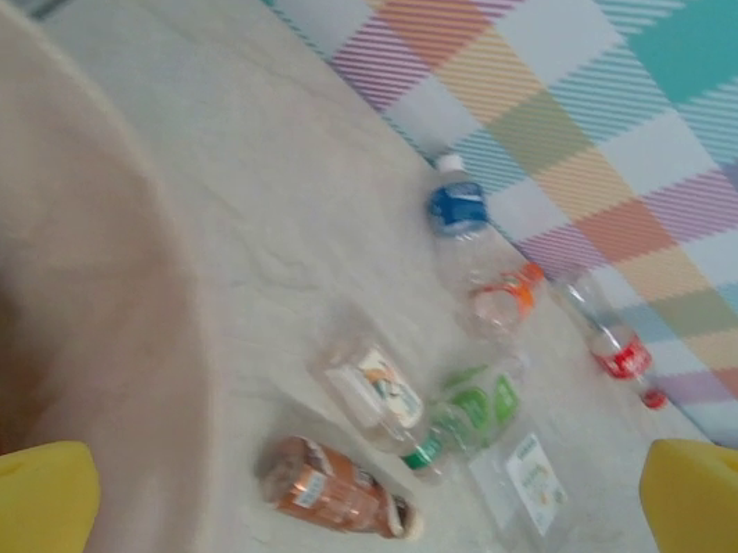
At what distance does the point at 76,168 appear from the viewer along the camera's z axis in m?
0.175

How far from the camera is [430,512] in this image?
0.549 metres

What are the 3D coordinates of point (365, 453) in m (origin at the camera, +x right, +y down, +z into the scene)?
(-0.003, 0.169, 0.522)

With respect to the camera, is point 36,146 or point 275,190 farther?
point 275,190

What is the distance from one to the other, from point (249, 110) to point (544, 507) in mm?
509

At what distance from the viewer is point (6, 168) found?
198mm

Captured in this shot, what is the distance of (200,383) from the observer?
15.1 cm

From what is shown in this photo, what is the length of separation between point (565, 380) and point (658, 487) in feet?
2.240

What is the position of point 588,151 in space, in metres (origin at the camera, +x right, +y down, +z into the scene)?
(0.244, -0.138, 0.601)

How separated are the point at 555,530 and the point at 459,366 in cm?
19.4

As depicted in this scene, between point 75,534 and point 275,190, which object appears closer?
point 75,534

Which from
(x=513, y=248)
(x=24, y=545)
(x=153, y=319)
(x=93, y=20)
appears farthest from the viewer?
(x=513, y=248)

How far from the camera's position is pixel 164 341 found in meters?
0.165

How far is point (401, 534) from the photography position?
1.600ft

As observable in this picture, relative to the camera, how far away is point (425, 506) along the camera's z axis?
0.547m

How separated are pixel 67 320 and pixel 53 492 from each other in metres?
0.172

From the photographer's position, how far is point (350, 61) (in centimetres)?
62.4

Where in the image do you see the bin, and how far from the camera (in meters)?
(95,276), 0.201 meters
